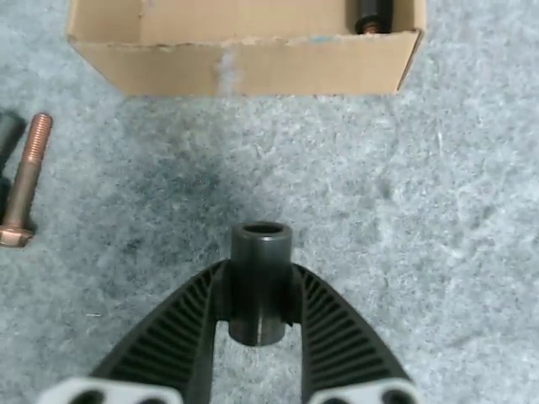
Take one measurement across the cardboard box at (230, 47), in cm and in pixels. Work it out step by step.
Actual size ≈ 14.8 cm
Edge pixels: (73, 47), (417, 47)
Apparent size = 417 - 73 = 344 px
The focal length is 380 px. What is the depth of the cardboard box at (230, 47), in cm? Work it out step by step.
Depth = focal length * actual size / apparent size = 380 * 14.8 / 344 = 16.3 cm
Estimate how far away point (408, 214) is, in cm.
18.3
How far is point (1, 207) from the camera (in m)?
0.20
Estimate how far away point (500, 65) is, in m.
0.19
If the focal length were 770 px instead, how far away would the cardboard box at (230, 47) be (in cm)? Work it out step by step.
Depth = focal length * actual size / apparent size = 770 * 14.8 / 344 = 33.1 cm
